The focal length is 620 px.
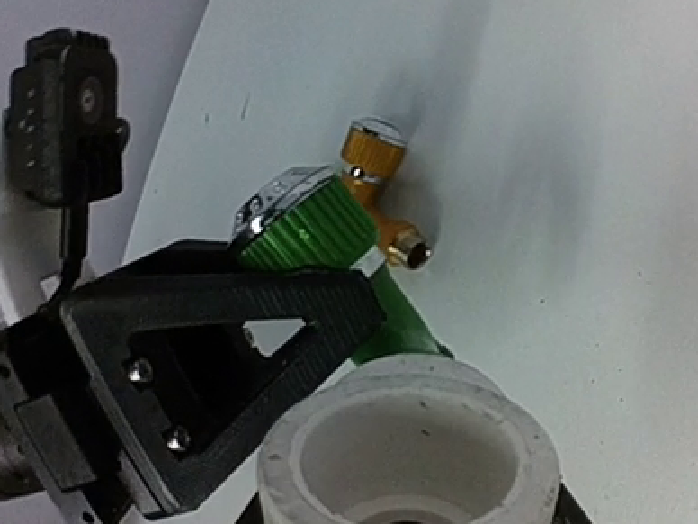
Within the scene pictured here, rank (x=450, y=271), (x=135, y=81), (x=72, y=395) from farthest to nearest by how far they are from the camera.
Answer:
(x=135, y=81), (x=450, y=271), (x=72, y=395)

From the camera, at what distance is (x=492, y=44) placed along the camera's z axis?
37.8 centimetres

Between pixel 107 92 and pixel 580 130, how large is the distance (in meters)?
0.248

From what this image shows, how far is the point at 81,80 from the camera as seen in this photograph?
17.2cm

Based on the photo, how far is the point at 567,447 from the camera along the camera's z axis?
288mm

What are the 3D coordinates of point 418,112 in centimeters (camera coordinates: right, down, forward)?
(4.6, -10.1, 40.8)

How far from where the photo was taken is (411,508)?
0.262 ft

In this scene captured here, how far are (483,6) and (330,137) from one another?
150 millimetres

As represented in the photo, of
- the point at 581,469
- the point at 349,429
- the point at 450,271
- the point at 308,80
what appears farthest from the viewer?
the point at 308,80

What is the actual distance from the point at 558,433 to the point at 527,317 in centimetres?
6.4

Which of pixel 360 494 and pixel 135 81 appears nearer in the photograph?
pixel 360 494

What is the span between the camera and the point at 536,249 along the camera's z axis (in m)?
0.325

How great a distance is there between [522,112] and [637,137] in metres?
0.076

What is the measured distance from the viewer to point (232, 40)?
0.605 meters

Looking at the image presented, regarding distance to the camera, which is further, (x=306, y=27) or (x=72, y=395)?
(x=306, y=27)

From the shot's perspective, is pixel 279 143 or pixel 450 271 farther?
pixel 279 143

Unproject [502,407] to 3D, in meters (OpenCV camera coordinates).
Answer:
(0.019, 0.019, 0.075)

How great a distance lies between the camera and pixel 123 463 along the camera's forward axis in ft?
0.514

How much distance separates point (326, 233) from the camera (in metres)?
0.160

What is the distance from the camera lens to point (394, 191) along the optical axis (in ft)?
1.325

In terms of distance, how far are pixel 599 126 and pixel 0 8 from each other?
565mm

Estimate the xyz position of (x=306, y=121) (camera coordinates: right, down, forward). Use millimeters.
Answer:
(-34, -111, 485)

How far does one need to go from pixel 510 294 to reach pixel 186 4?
55.2cm
